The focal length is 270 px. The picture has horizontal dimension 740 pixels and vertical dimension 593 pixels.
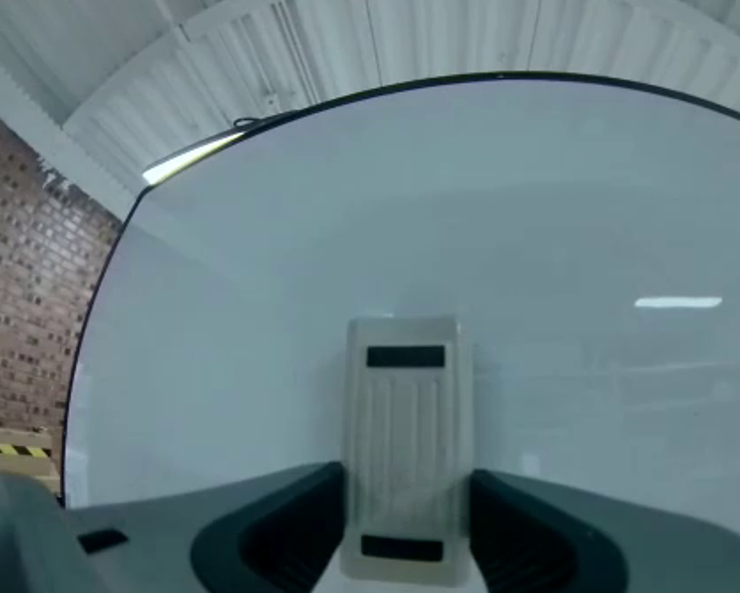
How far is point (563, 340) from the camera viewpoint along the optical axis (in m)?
0.117

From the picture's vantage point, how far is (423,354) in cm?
9.7

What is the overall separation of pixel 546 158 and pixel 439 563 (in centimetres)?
25.5

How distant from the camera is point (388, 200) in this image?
0.195 meters

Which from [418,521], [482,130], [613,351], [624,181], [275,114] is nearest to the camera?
[418,521]

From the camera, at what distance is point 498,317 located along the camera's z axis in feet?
0.441

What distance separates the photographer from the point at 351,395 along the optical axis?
9.9 centimetres

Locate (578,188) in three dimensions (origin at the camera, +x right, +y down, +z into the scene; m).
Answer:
(0.140, -0.079, 0.148)

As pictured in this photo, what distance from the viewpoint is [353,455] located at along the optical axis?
0.305 ft

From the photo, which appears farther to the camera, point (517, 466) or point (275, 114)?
point (275, 114)

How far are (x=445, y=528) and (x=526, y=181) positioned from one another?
0.685ft

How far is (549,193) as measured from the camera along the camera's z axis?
153 mm

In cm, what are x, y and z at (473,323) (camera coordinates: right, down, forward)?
(5.6, 1.4, 13.8)

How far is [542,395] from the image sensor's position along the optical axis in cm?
11.0

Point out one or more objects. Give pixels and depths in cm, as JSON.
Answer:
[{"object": "whiteboard", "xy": [641, 236], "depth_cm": 12.0}, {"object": "eraser", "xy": [408, 448], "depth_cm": 8.7}]

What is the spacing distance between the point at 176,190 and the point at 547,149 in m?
0.477

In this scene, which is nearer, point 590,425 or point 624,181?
point 590,425

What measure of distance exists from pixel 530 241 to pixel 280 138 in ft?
0.987
